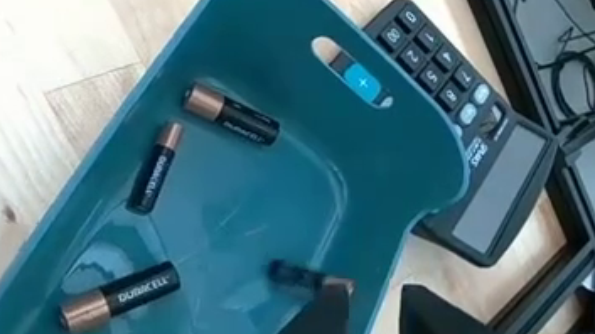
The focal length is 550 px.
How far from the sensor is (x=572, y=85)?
84.32 inches

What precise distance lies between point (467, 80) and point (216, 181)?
0.182 m

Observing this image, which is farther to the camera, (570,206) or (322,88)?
(570,206)

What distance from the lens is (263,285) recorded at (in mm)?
278

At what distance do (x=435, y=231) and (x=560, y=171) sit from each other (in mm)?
151

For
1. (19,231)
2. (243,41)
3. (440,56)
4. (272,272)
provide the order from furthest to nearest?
(440,56) → (272,272) → (243,41) → (19,231)

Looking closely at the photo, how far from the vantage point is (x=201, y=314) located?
25.9cm

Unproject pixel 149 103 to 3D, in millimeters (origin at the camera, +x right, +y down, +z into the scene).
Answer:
(-66, -28, 251)

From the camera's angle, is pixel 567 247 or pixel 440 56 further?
pixel 567 247

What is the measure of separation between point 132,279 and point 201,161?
6.8 cm

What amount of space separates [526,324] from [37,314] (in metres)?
0.293

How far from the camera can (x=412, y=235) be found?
1.105 feet

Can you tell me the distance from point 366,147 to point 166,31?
116 mm

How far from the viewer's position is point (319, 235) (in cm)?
29.9

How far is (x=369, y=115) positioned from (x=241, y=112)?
63 millimetres

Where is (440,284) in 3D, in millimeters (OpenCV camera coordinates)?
(92, 75, 343)

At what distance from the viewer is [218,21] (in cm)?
23.5

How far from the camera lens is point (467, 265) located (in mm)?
359

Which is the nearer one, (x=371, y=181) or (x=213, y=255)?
(x=213, y=255)

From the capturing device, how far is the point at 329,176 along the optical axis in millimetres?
308

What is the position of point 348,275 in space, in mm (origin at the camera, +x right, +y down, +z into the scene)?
(26, 55, 275)

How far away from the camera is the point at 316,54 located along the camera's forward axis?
0.834 feet

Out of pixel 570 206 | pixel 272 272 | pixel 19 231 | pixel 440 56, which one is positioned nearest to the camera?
pixel 19 231
